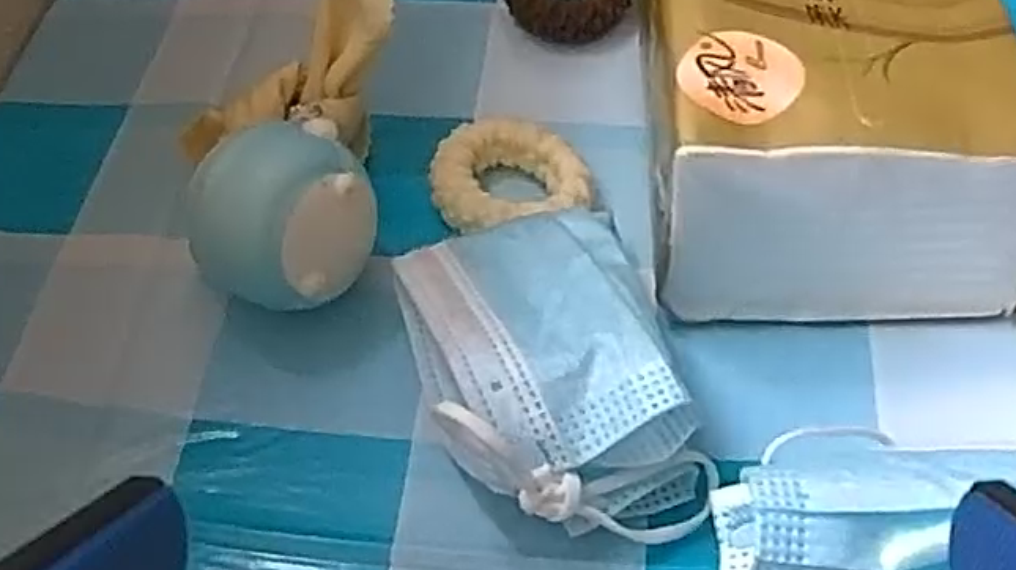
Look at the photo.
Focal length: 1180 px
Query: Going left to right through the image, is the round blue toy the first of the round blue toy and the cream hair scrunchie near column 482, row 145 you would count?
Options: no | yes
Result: yes
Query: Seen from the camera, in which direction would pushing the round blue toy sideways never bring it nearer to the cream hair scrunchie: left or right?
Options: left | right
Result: left
